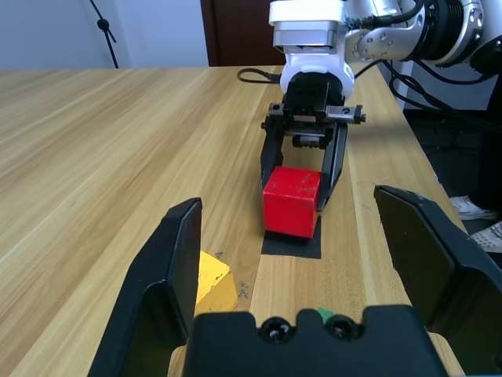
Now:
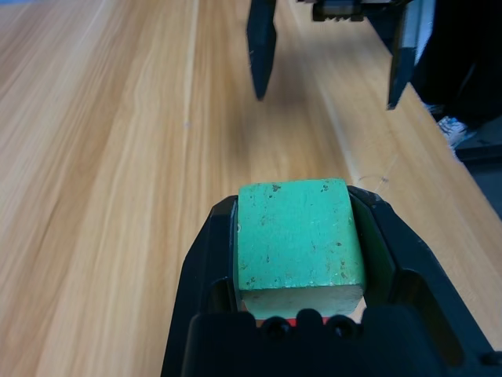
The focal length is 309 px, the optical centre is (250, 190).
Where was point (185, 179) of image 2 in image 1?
[232, 167]
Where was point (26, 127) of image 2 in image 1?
[135, 128]
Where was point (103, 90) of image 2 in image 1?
[190, 116]
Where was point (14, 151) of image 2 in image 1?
[125, 139]
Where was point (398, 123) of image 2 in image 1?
[397, 158]
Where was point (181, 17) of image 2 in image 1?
[255, 85]
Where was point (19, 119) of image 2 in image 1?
[132, 124]
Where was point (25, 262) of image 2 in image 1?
[117, 191]
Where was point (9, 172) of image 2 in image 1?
[120, 148]
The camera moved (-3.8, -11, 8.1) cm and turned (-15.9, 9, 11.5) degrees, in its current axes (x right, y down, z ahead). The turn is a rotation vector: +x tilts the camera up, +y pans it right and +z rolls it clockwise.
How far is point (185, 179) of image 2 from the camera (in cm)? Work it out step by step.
Match in image 1: (232, 167)
Lens distortion: small
With the camera's turn undone = (232, 167) rotated by (15.9, -9, -11.5) degrees = (166, 85)
Disparity in y = 85 - 179 = -94 px
Pixels from centre = 85 - 190 = -105 px
Depth = (focal length * move down - pixels from centre * move ahead) / disparity = (309 * (-11) - (-105) * 8.1) / (-94) = (-3399 - (-850.5)) / (-94) = -2548.5 / (-94) = 27.1 cm
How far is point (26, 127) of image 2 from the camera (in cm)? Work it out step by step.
Match in image 1: (135, 128)
Lens distortion: small
With the camera's turn undone = (135, 128) rotated by (15.9, -9, -11.5) degrees = (39, 57)
Disparity in y = 57 - 127 = -70 px
Pixels from centre = 57 - 190 = -133 px
Depth = (focal length * move down - pixels from centre * move ahead) / disparity = (309 * (-11) - (-133) * 8.1) / (-70) = (-3399 - (-1077.3)) / (-70) = -2321.7 / (-70) = 33.2 cm
